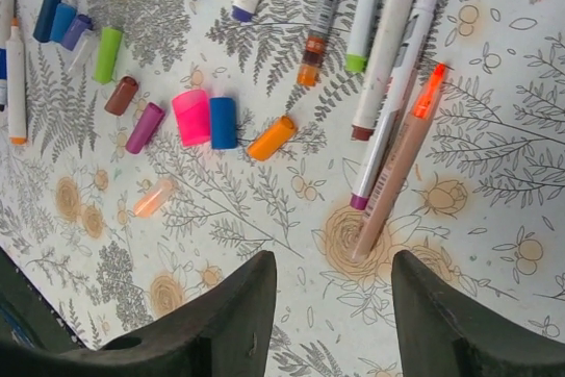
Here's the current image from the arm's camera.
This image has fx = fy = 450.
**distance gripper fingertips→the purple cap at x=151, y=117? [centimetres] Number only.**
21.7

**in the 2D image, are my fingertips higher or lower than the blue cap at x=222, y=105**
lower

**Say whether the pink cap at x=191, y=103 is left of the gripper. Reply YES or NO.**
YES

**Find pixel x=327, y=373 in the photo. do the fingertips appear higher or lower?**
higher

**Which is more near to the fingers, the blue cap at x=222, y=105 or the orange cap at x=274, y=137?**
orange cap

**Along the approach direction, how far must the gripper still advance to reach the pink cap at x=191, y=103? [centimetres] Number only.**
14.8

